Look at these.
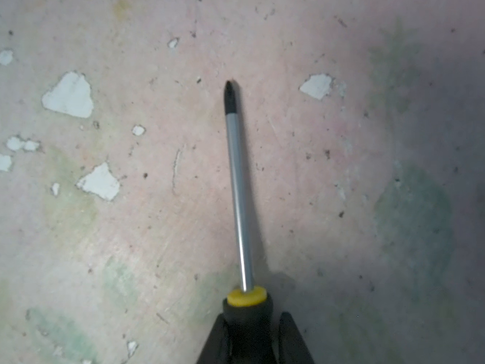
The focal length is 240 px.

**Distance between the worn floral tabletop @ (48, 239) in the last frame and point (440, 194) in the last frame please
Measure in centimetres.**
16 cm

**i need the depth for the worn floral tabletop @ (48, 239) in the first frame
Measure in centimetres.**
10 cm

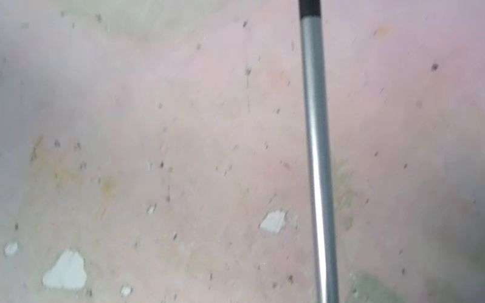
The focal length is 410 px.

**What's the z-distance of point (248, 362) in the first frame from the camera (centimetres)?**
8 cm

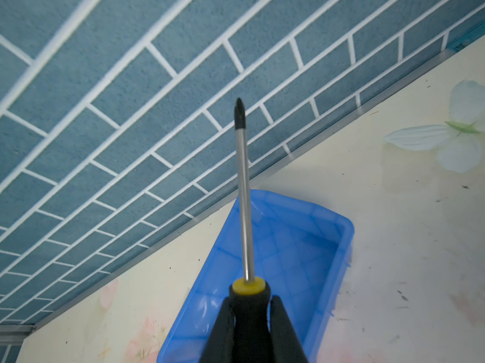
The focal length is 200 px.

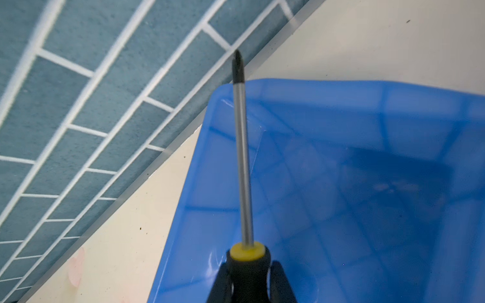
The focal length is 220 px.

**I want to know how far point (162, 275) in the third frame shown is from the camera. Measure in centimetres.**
35 cm

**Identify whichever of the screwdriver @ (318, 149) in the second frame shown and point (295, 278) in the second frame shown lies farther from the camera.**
point (295, 278) in the second frame shown

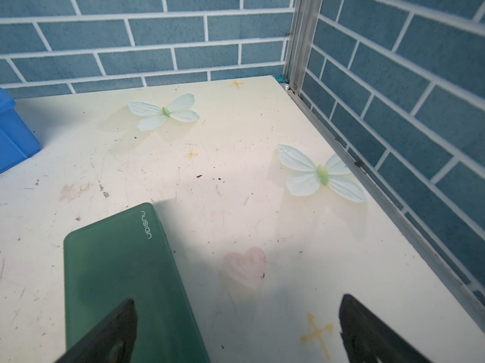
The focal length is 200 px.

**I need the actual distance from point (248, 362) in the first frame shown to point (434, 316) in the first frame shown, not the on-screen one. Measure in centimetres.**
7 cm

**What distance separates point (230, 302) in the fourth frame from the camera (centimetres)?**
7 cm

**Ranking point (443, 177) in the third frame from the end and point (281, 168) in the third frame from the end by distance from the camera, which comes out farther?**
point (281, 168) in the third frame from the end

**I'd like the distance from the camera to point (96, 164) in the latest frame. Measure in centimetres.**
24 cm

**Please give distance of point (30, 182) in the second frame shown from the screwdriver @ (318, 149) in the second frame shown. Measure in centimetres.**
19 cm

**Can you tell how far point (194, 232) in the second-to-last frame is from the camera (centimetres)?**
14 cm

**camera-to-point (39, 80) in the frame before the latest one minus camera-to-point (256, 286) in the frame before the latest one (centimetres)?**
9 cm

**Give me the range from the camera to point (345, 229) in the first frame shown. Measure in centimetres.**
9 cm

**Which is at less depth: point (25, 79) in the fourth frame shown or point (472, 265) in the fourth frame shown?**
point (472, 265) in the fourth frame shown

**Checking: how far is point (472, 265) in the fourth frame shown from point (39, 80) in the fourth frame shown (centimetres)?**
26 cm

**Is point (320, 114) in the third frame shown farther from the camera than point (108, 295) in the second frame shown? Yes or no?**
yes

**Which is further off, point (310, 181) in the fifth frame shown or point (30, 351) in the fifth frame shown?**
point (310, 181) in the fifth frame shown

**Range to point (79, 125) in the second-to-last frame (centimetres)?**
21 cm

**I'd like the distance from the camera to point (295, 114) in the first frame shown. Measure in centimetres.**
10 cm

